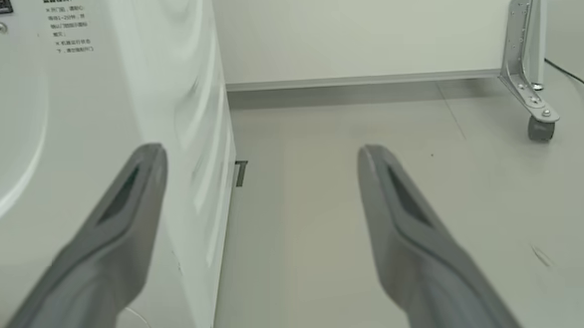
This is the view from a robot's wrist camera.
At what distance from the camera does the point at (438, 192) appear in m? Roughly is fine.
0.91m
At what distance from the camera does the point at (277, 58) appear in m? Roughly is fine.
1.08m
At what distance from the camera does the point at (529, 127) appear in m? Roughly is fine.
1.03m
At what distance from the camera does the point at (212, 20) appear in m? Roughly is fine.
0.82m
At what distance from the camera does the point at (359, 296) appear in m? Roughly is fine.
0.73m
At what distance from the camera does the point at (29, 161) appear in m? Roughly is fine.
0.44m
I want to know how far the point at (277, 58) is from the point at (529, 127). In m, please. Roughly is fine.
0.54m
